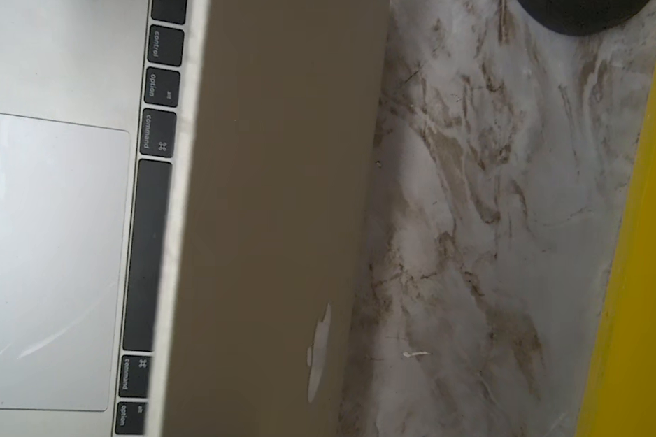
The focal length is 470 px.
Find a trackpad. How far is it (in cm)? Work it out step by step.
Pixel: (33, 181)
Opposite edges: (20, 409), (36, 119)
Apparent size = sqrt((36 - 20)**2 + (409 - 119)**2) = 290 px
Real size ~ 13.9 cm
Depth = focal length * real size / apparent size = 470 * 13.9 / 290 = 22.5 cm
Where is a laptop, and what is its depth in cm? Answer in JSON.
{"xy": [154, 88], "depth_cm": 24.0}
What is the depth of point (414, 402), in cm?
29.1
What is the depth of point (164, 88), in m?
0.240
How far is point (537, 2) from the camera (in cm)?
27.0
